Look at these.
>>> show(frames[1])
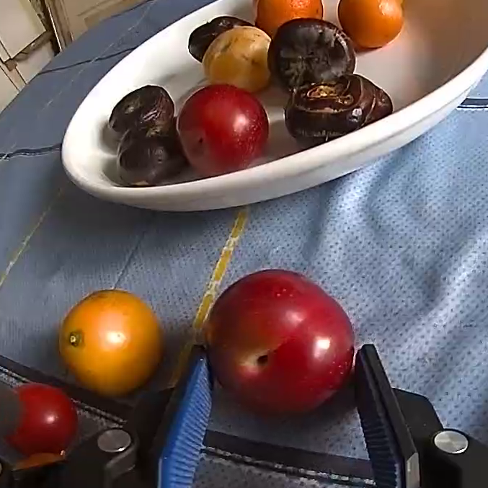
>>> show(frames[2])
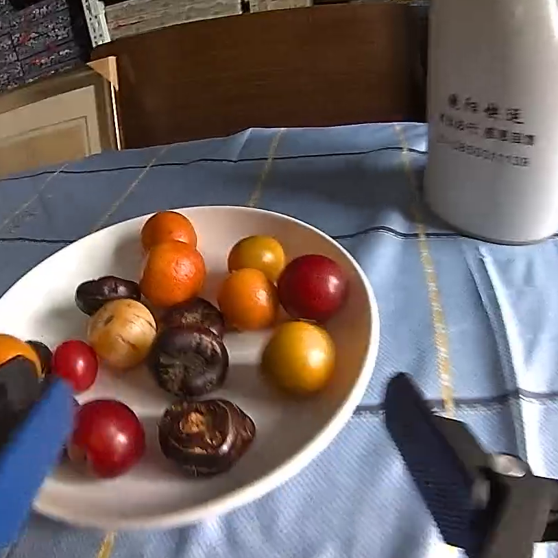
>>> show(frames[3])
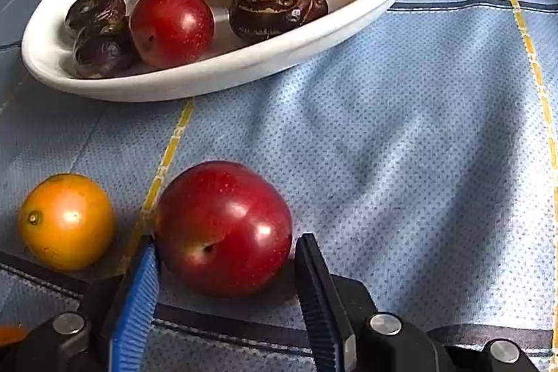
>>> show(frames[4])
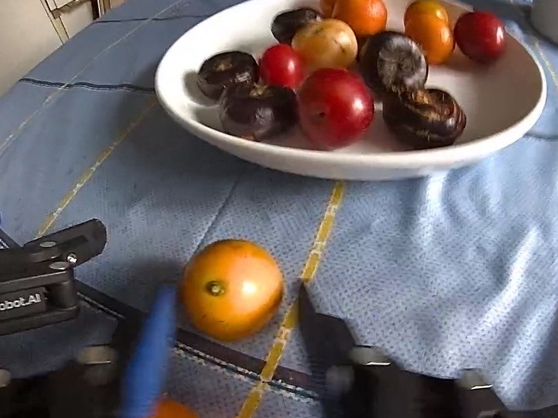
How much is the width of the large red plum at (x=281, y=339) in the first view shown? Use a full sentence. To grasp the large red plum at (x=281, y=339) in the first view shown, the gripper must open about 41 mm.
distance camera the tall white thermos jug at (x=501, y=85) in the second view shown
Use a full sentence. Measured from the camera, the tall white thermos jug at (x=501, y=85) in the second view shown is 234 mm away.
